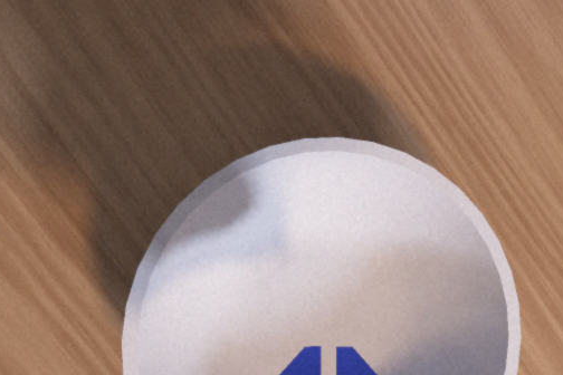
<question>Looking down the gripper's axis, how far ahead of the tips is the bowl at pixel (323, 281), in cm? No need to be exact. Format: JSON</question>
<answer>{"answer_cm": 3}</answer>
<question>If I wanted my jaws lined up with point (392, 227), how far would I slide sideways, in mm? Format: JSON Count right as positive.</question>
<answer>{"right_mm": 16}</answer>
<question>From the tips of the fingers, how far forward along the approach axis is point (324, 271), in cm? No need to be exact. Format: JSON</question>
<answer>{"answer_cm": 3}</answer>
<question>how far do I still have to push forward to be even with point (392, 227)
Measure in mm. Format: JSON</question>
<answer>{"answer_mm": 33}</answer>
